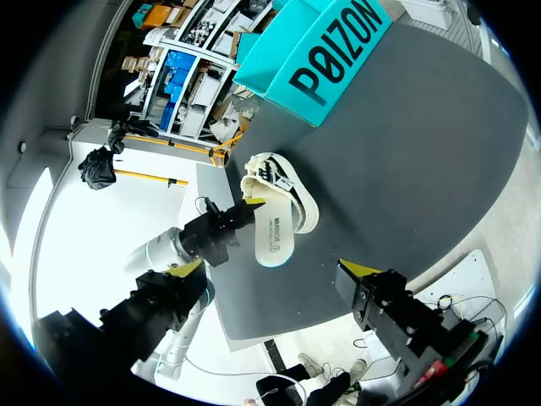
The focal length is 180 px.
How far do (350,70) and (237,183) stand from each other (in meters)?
0.53

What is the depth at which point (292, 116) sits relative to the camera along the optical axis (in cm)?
45.0

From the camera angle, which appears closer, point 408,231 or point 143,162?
point 408,231

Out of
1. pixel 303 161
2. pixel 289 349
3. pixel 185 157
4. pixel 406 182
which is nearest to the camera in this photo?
pixel 406 182

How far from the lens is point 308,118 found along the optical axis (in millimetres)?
348

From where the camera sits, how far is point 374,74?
25.5 centimetres

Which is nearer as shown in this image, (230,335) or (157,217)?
(230,335)

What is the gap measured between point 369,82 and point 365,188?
229 millimetres

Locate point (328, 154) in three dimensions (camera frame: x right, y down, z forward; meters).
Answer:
(0.116, -0.097, 0.346)

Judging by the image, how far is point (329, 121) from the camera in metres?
0.35

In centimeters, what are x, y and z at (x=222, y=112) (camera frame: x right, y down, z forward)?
(-71.5, -128.3, 229.4)

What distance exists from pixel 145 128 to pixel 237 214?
2.08m

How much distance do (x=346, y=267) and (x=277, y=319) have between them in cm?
40.4

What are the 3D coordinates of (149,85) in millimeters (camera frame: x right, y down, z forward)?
(-1536, -1444, 1468)

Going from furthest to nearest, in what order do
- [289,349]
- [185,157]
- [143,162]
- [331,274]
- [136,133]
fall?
[185,157]
[143,162]
[136,133]
[289,349]
[331,274]

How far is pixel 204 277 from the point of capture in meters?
0.10

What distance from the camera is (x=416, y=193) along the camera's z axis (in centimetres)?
20.2

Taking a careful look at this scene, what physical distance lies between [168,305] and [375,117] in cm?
37.2

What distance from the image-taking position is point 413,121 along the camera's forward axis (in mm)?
203

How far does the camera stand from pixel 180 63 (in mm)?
1390

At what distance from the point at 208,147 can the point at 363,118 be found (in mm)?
2587

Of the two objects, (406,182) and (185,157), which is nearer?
(406,182)

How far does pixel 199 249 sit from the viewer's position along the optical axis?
307 mm
